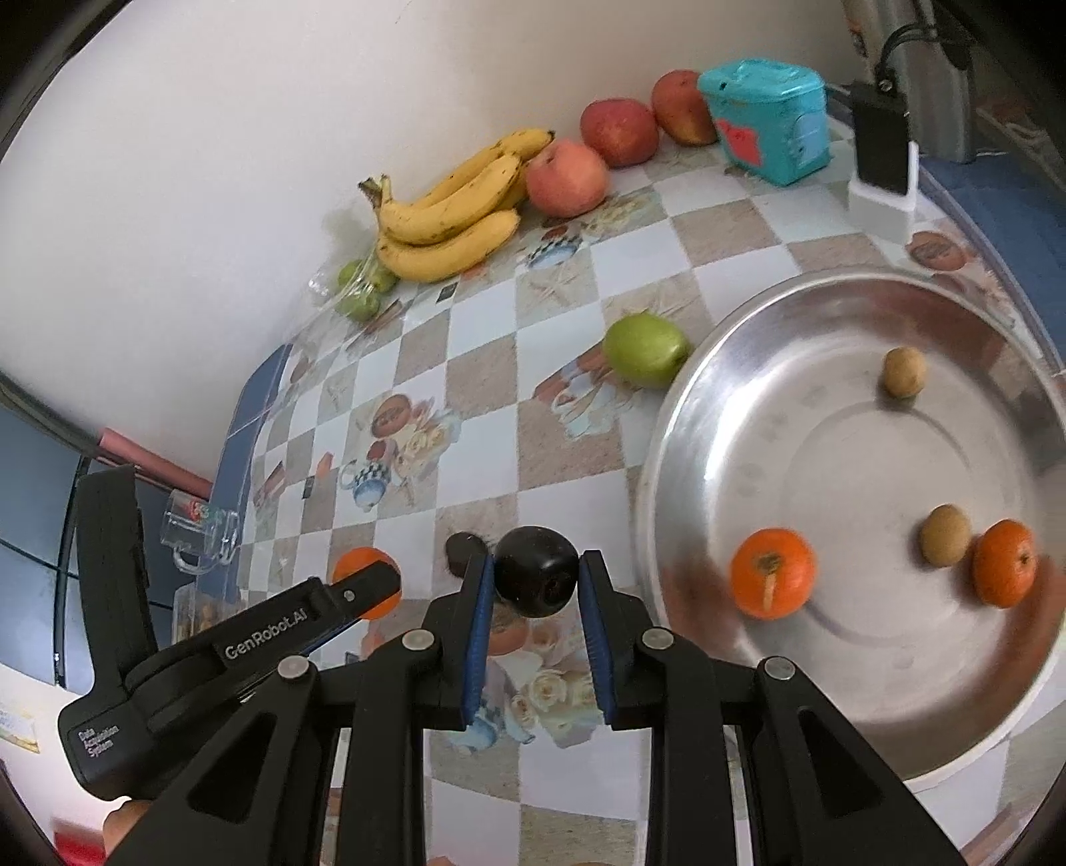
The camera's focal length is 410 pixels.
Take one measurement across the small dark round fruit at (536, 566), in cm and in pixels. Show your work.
True size ≈ 2.9 cm
Opposite edges: (535, 525), (539, 618)
Apparent size = √((539 − 535)² + (618 − 525)²) = 93 px
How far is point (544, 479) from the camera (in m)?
0.232
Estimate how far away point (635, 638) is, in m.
0.078
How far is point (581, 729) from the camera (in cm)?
16.7
